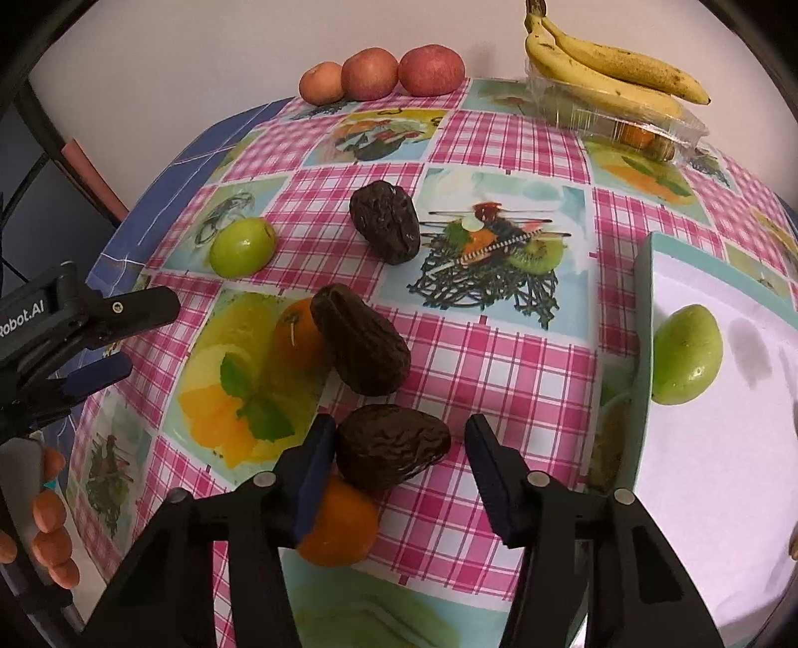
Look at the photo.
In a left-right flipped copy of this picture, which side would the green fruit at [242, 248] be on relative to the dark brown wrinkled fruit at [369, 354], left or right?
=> Right.
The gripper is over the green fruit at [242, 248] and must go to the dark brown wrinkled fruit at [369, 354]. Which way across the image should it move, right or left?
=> Right.
